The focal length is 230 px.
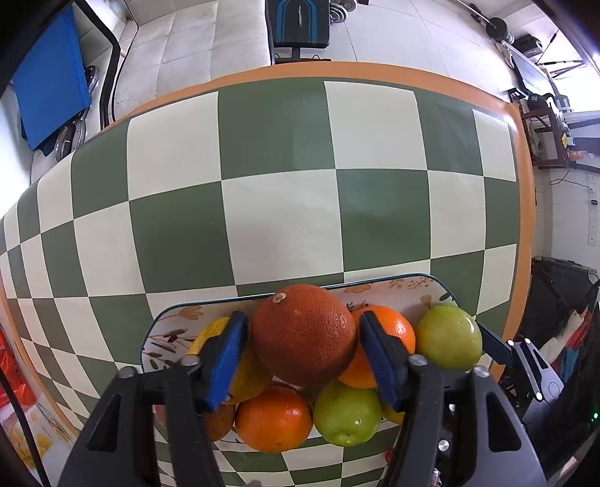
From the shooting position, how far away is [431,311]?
14.6 centimetres

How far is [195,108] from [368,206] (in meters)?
0.15

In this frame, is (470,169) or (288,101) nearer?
(288,101)

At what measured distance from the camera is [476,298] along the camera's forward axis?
0.19 meters

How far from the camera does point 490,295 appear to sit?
19.5 cm

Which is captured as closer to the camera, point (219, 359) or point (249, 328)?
point (219, 359)

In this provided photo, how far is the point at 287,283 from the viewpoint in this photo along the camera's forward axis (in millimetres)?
165

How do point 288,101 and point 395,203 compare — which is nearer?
point 288,101

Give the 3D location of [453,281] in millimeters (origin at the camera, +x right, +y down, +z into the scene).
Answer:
(143, 26, 183)

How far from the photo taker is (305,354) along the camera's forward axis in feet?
0.31

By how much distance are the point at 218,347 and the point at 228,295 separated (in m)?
0.08

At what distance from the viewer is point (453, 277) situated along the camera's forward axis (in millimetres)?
183

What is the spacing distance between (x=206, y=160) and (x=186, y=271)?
0.08 metres

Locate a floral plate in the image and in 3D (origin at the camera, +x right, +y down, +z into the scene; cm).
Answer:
(375, 281), at (4.7, 1.8, 14.4)

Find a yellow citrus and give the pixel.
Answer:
(212, 333)

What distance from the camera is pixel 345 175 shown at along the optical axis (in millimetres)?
154

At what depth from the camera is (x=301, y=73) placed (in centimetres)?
13.8

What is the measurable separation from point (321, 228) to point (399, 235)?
0.06m

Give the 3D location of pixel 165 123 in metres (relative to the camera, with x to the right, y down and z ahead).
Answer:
(-0.103, -0.099, 0.129)
